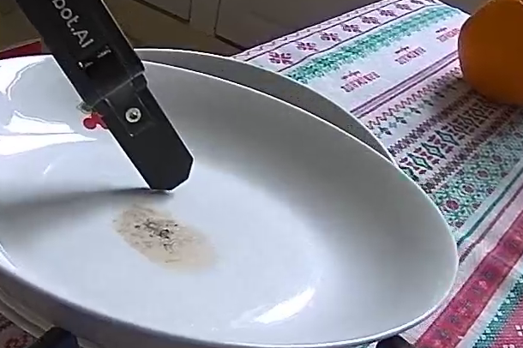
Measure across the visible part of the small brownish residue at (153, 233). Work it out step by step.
Actual size ≈ 3.2 cm
Edges: (118, 215), (211, 264)
Apparent size = √((211 − 118)² + (264 − 215)²) = 105 px
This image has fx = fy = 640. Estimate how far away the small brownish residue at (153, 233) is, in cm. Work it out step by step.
Depth = focal length × actual size / apparent size = 640 × 3.2 / 105 = 19.5 cm
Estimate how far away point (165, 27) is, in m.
1.524
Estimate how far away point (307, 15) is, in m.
1.263
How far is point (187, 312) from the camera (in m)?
0.163
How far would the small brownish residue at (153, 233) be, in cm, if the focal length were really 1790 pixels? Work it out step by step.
Depth = focal length × actual size / apparent size = 1790 × 3.2 / 105 = 54.6 cm
